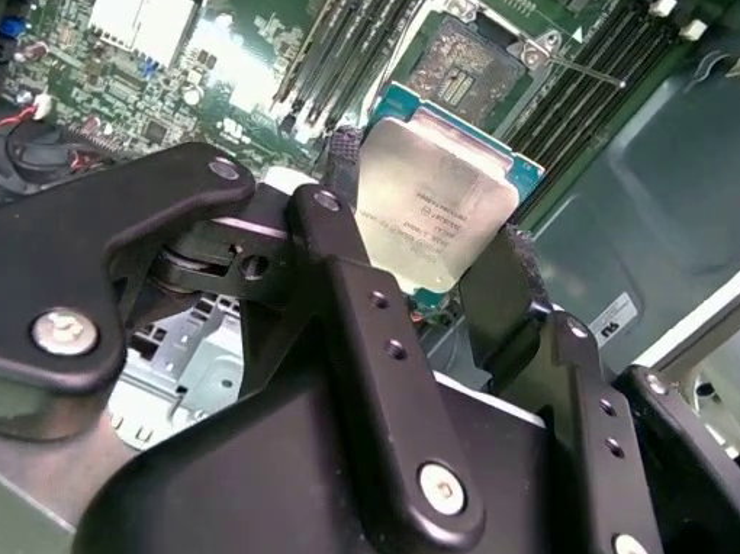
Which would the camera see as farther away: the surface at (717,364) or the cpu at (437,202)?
The farther one is the surface at (717,364).
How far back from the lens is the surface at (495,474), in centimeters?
Approximately 7.9 centimeters.
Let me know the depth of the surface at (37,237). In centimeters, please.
That's 7.0 centimeters.
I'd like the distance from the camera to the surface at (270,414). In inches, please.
2.7 inches from the camera.
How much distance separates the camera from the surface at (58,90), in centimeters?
About 32.0 centimeters.
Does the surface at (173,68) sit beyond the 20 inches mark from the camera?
No.
